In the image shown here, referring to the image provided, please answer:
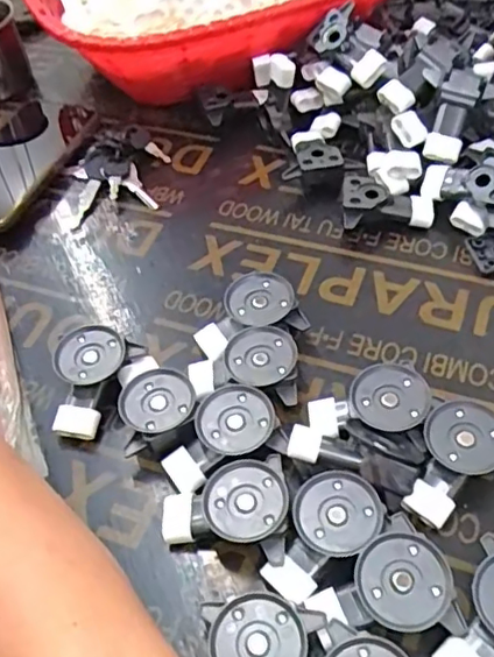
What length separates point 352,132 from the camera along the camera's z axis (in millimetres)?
549

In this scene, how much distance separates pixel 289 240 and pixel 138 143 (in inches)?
6.34

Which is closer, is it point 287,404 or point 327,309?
point 287,404

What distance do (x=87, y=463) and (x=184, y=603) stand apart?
0.337 ft

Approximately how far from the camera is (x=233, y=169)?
54.3cm

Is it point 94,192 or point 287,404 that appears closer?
point 287,404

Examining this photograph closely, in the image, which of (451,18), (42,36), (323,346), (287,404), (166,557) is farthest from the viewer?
(42,36)

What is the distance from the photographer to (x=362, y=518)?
331 mm

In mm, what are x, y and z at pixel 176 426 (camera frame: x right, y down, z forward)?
(-39, 55, 372)

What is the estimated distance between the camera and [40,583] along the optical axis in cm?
27.7

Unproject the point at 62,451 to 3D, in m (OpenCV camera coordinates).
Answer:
(-0.110, 0.073, 0.395)

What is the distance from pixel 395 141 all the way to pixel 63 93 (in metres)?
0.354

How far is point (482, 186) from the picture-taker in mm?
461

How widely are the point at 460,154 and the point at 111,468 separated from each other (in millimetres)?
334

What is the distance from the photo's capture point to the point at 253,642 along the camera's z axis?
11.76 inches

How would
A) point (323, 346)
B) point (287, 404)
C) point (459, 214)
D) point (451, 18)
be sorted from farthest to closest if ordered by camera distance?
point (451, 18)
point (459, 214)
point (323, 346)
point (287, 404)

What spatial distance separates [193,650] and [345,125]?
40.9 centimetres

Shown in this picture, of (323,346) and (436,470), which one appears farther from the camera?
(323,346)

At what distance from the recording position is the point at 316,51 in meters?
0.544

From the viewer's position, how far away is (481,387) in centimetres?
40.1

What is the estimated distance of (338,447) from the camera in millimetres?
348

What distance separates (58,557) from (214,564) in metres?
0.091

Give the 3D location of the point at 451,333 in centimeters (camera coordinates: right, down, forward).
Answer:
(13.2, 0.3, 42.8)
